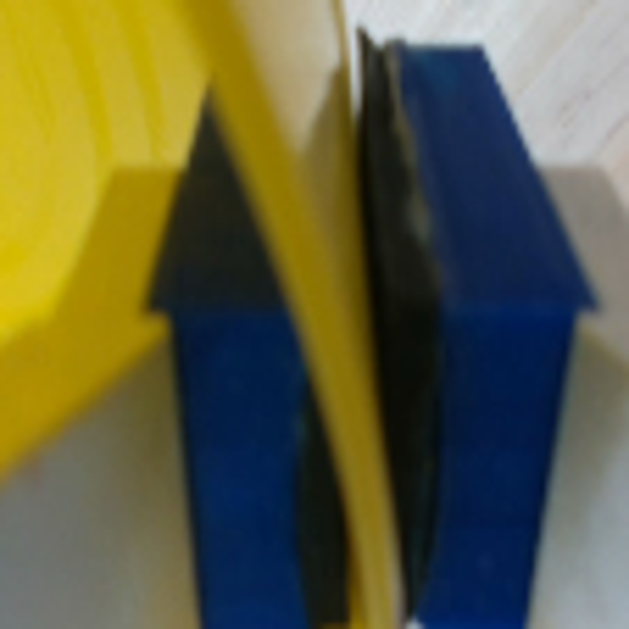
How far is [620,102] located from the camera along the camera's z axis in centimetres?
24.6

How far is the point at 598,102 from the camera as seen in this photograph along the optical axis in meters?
0.25

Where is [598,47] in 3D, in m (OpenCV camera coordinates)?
(0.098, -0.069, 0.238)

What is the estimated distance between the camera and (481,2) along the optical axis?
0.23 metres

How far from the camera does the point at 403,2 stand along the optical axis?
0.23 m

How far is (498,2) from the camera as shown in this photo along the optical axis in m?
0.23

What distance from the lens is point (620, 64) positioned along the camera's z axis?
24.1 cm

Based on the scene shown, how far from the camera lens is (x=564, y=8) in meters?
0.23

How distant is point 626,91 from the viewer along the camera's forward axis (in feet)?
0.80

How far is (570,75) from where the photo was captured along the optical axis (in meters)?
0.24
